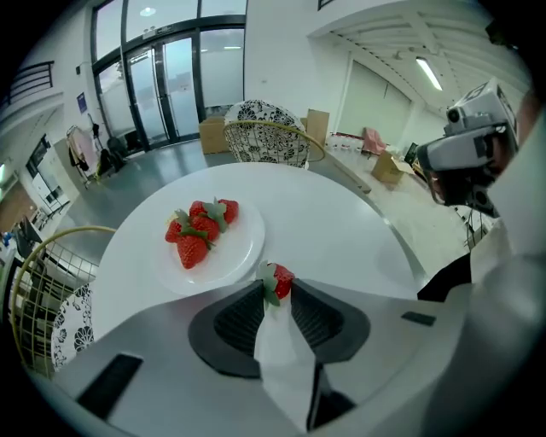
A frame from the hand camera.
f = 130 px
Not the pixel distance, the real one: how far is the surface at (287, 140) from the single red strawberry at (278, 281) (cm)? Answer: 48.9
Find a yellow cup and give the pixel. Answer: can't see any yellow cup
